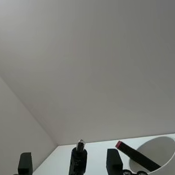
### How far is the point at (15, 103) from the red-capped stick located at (134, 156)? A rough figure will do.
About 73 cm, straight-line.

### Is the red-capped stick located at (134, 156) in excess of 20 cm from the lens? Answer yes or no.
Yes.

### Given the point at (49, 12) and the point at (76, 126), return the one closer to the camera.
Going with the point at (49, 12).

### Estimate the distance that separates the point at (173, 61) and the point at (120, 11). A rough figure will do.
Approximately 15 cm.

